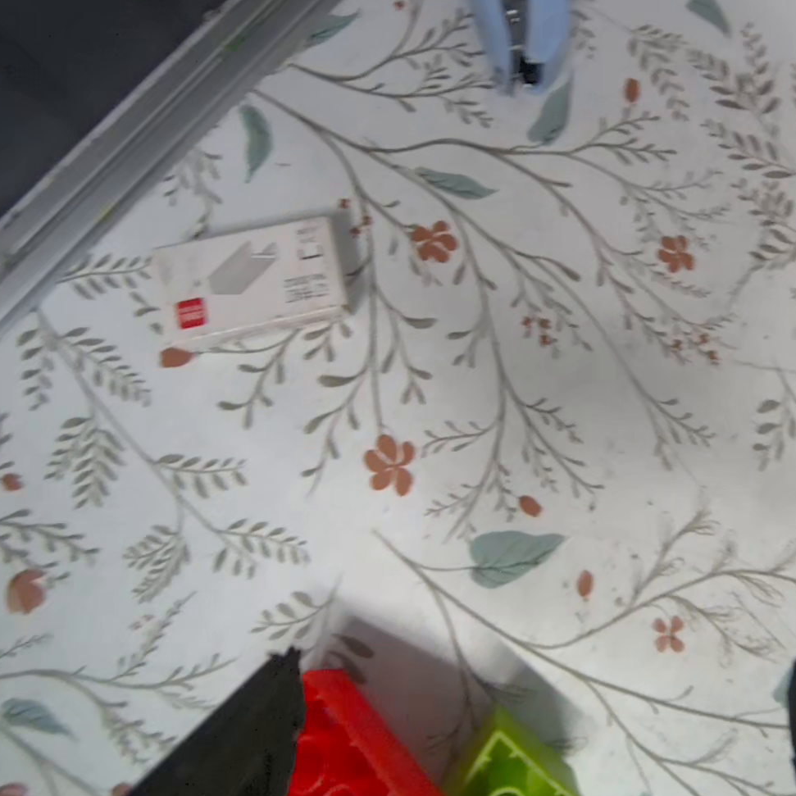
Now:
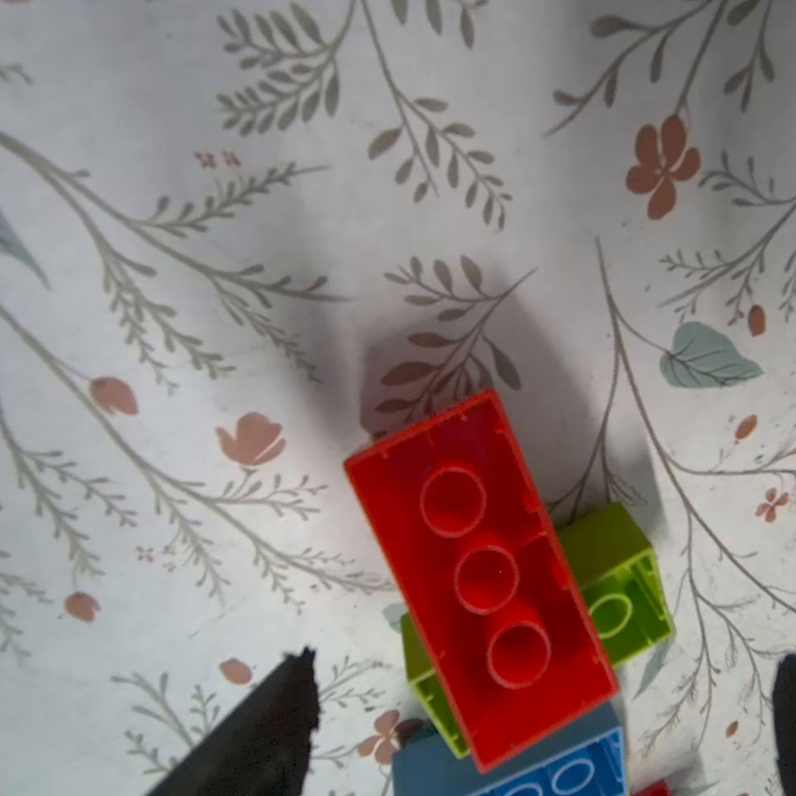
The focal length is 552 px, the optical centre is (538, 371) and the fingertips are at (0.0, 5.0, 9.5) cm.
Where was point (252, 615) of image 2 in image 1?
out of view
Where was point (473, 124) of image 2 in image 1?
[264, 519]
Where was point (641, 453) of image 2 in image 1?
[504, 653]
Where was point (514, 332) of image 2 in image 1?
[349, 619]
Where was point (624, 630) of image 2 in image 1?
out of view
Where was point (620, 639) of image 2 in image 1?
out of view
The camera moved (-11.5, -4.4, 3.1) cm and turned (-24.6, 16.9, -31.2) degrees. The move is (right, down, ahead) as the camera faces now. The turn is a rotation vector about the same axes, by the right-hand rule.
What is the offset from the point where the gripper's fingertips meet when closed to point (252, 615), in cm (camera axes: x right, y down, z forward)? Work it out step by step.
In image 1: out of view, so can't triangulate
Depth by eye ≈ 13.1 cm
Right of the camera ≈ -6.8 cm
Down from the camera ≈ 5.4 cm
Offset = (right, down, depth) - fingertips = (-6.8, 5.4, 13.1) - (0.0, 5.0, 9.5) = (-6.8, 0.4, 3.6) cm
Between the fingers? no
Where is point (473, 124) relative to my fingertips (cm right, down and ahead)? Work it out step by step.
In image 1: (264, 519)
Lens distortion: small
With the camera's turn undone = (264, 519) rotated by (24.6, -16.9, 31.2) degrees = (26, 29)
Parallax in x = 26 - 473 = -447 px
Pixels from centre = 26 - 538 = -512 px
Depth = (focal length × move right - pixels from centre × move ahead) / parallax = (552 × (-11.5) - (-512) × 3.1) / (-447) = (-6348 - (-1587.2)) / (-447) = -4760.8 / (-447) = 10.7 cm
Right of the camera ≈ -1.2 cm
Down from the camera ≈ -4.4 cm
Offset = (right, down, depth) - fingertips = (-1.2, -4.4, 10.7) - (0.0, 5.0, 9.5) = (-1.2, -9.4, 1.2) cm
Between the fingers? no
